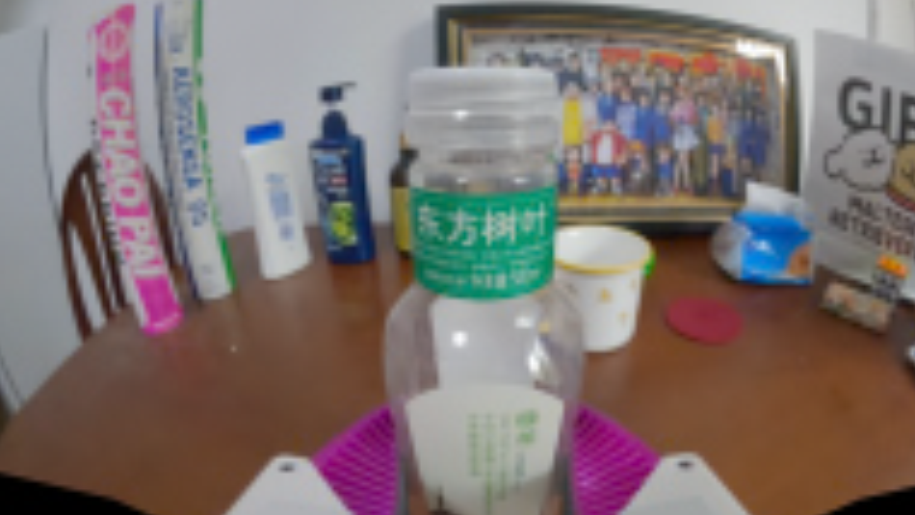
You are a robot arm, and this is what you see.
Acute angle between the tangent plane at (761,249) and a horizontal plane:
66 degrees
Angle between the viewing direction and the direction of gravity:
65 degrees
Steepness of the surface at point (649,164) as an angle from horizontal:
79 degrees
